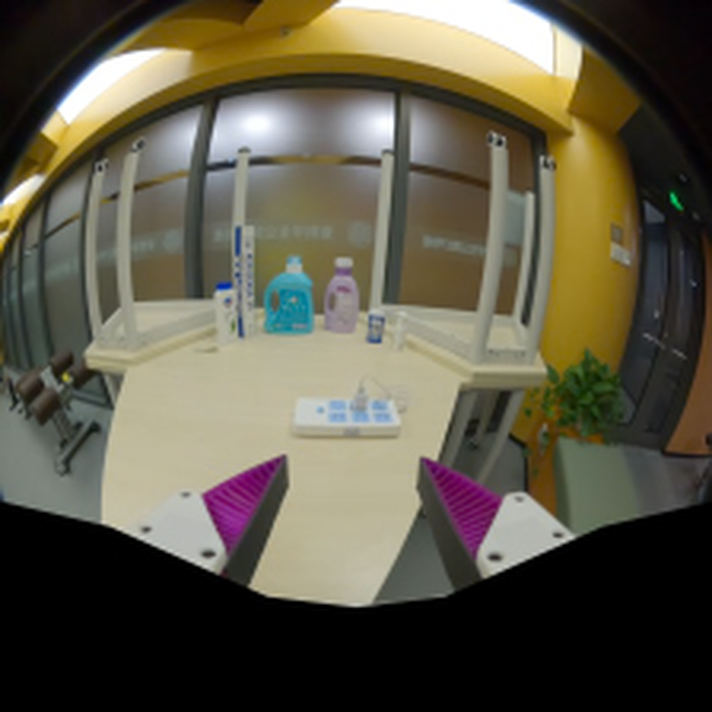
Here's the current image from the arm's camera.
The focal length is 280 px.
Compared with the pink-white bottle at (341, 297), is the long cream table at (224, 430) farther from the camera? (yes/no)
No.

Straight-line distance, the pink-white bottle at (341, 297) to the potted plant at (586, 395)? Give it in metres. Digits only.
1.146

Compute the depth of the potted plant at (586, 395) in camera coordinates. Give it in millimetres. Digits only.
897

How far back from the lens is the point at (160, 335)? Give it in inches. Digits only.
31.3

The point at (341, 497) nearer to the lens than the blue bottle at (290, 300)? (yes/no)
Yes.

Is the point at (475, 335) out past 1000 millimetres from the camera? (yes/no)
No.

